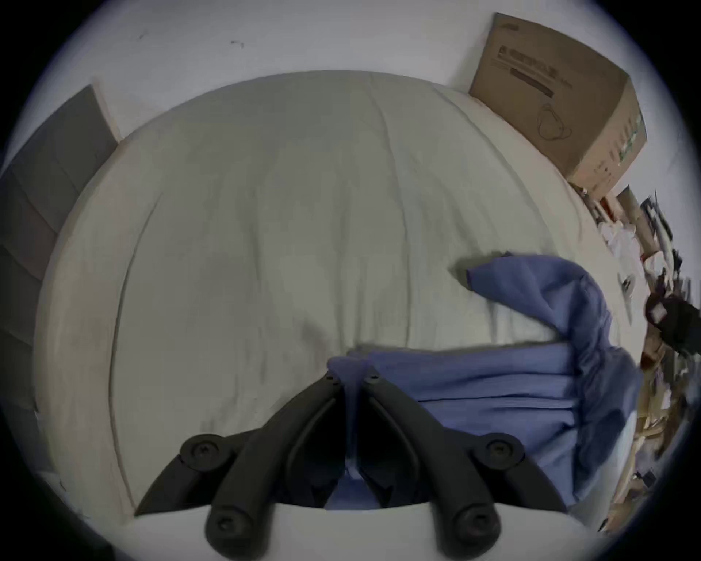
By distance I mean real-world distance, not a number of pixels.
The distance separating point (256, 250) and point (408, 270) is roughly 11.4 cm.
The distance separating point (252, 407) and point (273, 198) is roughly 16.4 cm.
The distance separating point (460, 146) and point (258, 306) is roughly 34.5 cm.
Comparing point (408, 270) with point (252, 407), the nearer to the camera is point (252, 407).
In terms of distance to the camera, between point (273, 198) and point (258, 306) the larger belongs to point (273, 198).
Along the optical axis, point (460, 146) is offset behind point (378, 296) by 11.0 cm.
